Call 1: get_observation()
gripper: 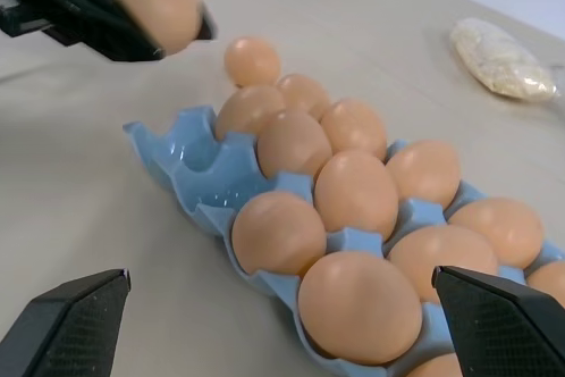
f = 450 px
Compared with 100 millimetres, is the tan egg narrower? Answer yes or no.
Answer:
yes
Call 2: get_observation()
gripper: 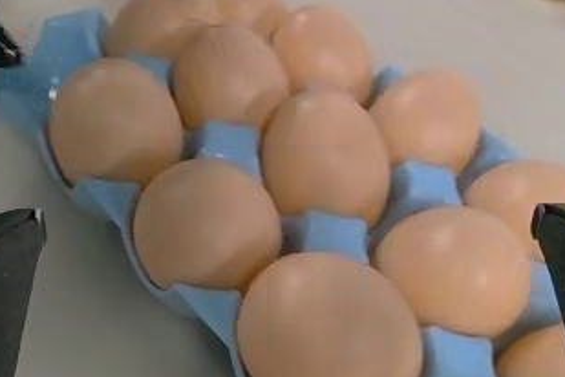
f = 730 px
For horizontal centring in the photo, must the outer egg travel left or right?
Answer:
right
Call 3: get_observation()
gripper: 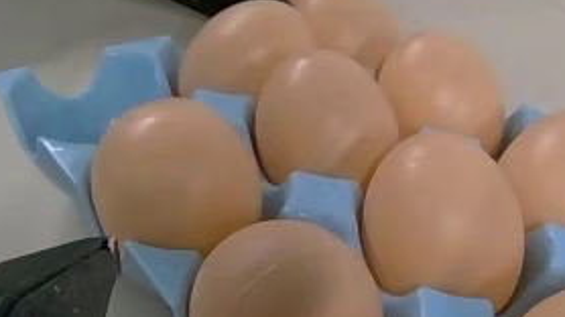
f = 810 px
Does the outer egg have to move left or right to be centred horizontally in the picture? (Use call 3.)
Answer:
right
